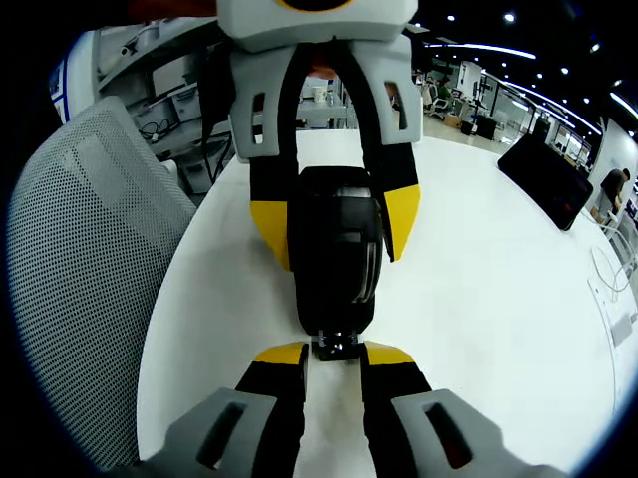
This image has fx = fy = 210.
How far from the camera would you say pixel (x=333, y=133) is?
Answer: About 39.2 centimetres
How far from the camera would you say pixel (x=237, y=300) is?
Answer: About 14.6 centimetres
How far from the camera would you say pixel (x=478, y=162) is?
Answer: About 34.9 centimetres
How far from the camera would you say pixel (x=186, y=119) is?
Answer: About 87.4 centimetres
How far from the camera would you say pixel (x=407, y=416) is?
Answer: About 4.5 centimetres
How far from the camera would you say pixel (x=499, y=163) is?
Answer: About 34.3 centimetres
